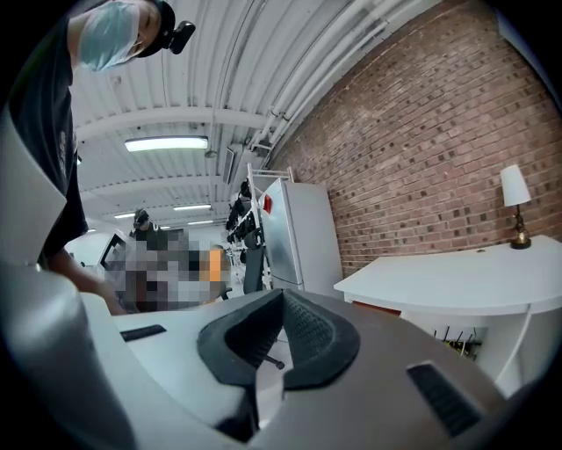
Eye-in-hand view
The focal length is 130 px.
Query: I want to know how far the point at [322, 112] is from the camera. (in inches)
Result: Approx. 49.3 inches.
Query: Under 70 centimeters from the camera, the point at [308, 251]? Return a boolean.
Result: False
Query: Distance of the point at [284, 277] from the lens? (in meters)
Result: Approx. 1.122 meters.
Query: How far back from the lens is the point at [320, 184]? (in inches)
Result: Approx. 57.7 inches.
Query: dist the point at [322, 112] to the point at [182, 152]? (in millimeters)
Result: Approx. 2529 millimeters.
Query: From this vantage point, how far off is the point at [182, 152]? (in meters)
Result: Approx. 2.021 meters.
